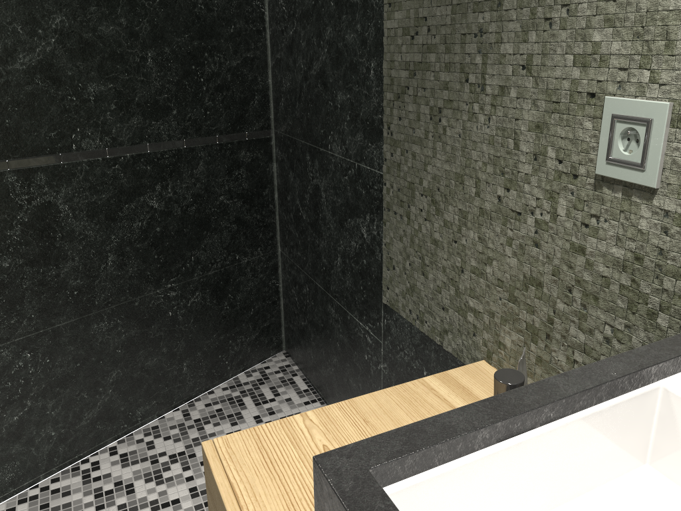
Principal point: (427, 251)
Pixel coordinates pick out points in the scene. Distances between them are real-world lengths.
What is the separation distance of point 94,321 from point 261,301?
77 cm

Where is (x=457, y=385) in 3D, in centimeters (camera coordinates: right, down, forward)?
(6, 29, 127)

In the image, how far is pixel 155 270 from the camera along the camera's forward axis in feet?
7.13

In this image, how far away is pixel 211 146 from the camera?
89.6 inches

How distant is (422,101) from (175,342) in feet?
4.95

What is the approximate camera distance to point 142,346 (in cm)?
219

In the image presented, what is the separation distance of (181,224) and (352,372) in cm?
87

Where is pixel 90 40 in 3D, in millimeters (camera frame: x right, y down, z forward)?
(-1054, -659, 1816)

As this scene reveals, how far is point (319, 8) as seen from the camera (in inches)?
75.5

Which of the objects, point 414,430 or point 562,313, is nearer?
point 414,430

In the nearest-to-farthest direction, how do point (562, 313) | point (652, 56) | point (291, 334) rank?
point (652, 56), point (562, 313), point (291, 334)

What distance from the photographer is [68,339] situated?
1.95 meters

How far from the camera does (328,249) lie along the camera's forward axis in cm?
216

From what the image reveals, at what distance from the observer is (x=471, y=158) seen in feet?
4.30

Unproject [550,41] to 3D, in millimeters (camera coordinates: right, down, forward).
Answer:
(222, -379, 1051)

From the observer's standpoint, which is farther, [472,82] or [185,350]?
[185,350]

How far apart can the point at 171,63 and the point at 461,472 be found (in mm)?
1965

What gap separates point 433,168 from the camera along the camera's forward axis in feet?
4.77

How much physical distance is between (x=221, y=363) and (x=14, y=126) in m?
1.25

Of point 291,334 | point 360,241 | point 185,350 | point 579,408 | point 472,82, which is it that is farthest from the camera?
point 291,334

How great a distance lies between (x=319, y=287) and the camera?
2306mm

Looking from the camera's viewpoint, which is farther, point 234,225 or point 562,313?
point 234,225

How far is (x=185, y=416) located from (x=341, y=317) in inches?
31.5
